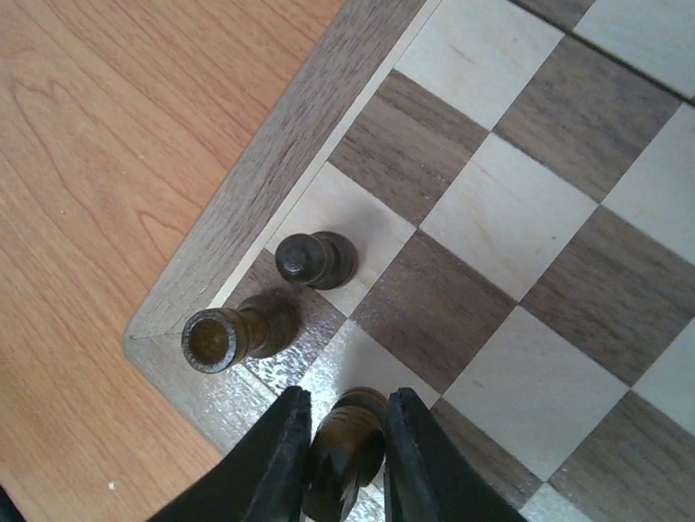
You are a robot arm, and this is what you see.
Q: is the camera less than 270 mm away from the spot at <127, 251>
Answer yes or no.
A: yes
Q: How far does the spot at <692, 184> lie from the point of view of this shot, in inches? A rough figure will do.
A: 4 in
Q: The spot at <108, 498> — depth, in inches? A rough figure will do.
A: 6 in
